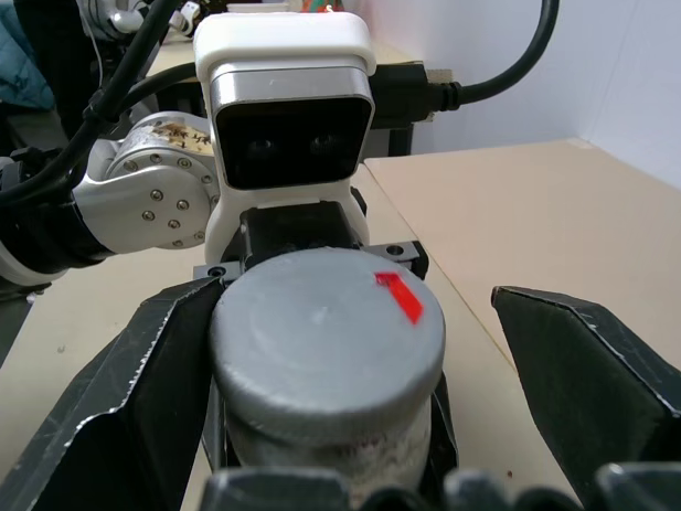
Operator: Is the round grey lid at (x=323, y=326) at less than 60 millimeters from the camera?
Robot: No
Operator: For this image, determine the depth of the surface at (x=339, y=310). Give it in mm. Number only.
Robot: 86
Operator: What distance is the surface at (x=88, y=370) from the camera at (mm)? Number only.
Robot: 62
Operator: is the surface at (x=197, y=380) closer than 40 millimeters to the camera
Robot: No
